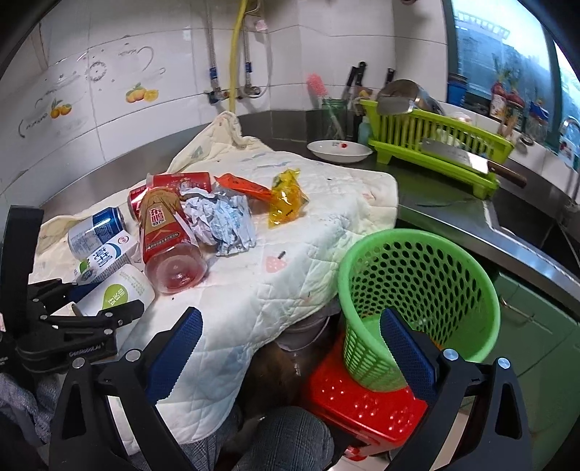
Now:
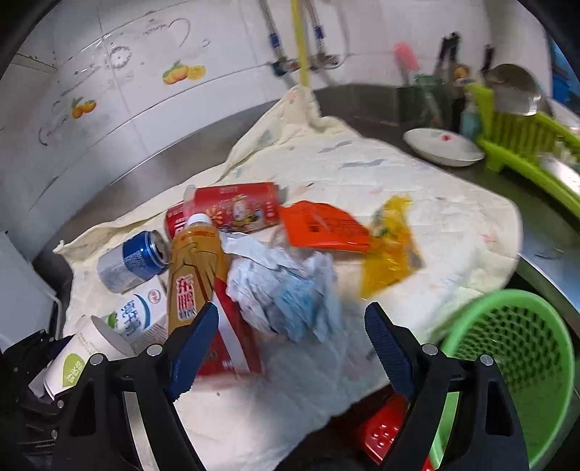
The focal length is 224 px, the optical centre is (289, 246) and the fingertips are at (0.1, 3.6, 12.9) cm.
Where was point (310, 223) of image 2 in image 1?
[233, 181]
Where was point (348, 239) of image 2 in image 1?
[257, 190]
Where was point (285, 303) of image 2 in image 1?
[220, 213]
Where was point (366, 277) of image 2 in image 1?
[272, 217]
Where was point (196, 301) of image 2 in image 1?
[165, 215]
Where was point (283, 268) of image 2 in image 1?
[218, 198]
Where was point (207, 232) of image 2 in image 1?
[168, 190]
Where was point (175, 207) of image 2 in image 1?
[137, 188]
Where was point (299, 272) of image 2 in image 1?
[228, 200]
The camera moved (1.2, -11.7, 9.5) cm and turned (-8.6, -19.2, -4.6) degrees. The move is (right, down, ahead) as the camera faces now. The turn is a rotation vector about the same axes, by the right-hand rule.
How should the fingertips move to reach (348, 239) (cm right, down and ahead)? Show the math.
Same point in image 1: (257, 190)
Lens distortion: small
With the camera's turn undone = (257, 190) rotated by (8.6, 19.2, 4.6) degrees = (340, 152)
Parallax in y = 152 - 239 = -87 px
Pixels from centre = 152 - 246 = -94 px
Depth = (focal length × move down - pixels from centre × move ahead) / parallax = (224 × (-11.7) - (-94) × 9.5) / (-87) = (-2620.8 - (-893)) / (-87) = -1727.8 / (-87) = 19.9 cm
Right of the camera ≈ 5.4 cm
Down from the camera ≈ -0.7 cm
From the fingertips = (right, down, depth) - fingertips = (5.4, -0.7, 19.9) - (0.1, 3.6, 12.9) = (5.3, -4.3, 7.0) cm
Would closing now pinch that exact spot? no
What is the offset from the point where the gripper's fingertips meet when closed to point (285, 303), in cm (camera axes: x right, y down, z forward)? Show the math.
Same point in image 1: (220, 213)
Lens distortion: small
With the camera's turn undone = (220, 213) rotated by (8.6, 19.2, 4.6) degrees = (300, 177)
Parallax in y = 177 - 303 = -126 px
Pixels from centre = 177 - 246 = -69 px
Depth = (focal length × move down - pixels from centre × move ahead) / parallax = (224 × (-11.7) - (-69) × 9.5) / (-126) = (-2620.8 - (-655.5)) / (-126) = -1965.3 / (-126) = 15.6 cm
Right of the camera ≈ -0.2 cm
Down from the camera ≈ 4.1 cm
From the fingertips = (right, down, depth) - fingertips = (-0.2, 4.1, 15.6) - (0.1, 3.6, 12.9) = (-0.3, 0.5, 2.7) cm
Would closing now pinch that exact spot? no
